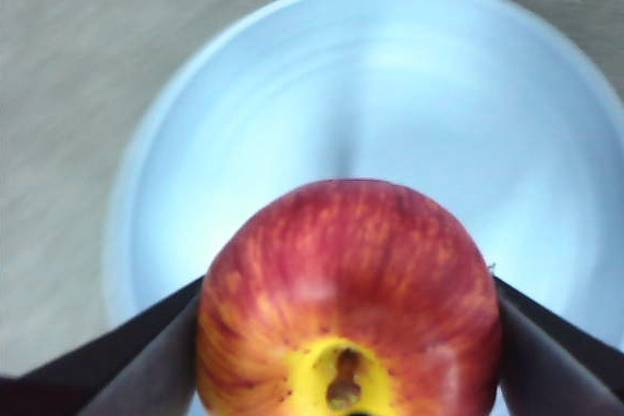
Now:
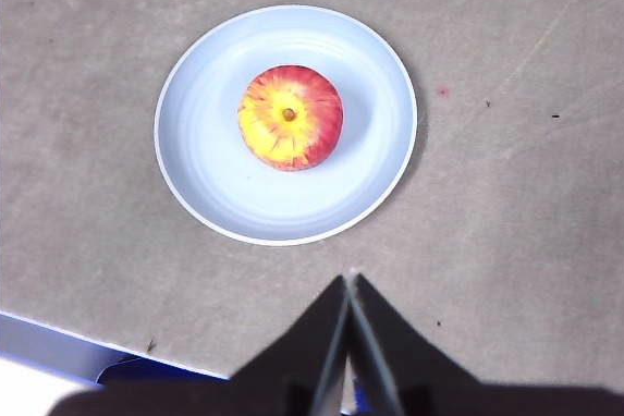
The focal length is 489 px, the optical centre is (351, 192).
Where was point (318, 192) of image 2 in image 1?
hidden
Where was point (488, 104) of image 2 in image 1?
out of view
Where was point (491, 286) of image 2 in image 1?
out of view
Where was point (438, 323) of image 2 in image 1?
out of view
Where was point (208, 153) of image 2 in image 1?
hidden
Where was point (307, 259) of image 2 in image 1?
out of view
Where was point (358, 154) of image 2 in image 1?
hidden
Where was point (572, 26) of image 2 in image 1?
out of view
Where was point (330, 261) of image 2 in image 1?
out of view
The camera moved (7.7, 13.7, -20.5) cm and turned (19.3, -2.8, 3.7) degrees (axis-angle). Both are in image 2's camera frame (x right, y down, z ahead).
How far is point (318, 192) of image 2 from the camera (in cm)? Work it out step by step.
Match in image 1: hidden, so can't triangulate
Depth ~ 38.0 cm
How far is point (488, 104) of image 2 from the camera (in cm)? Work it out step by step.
Match in image 1: out of view, so can't triangulate
Depth ~ 40.0 cm
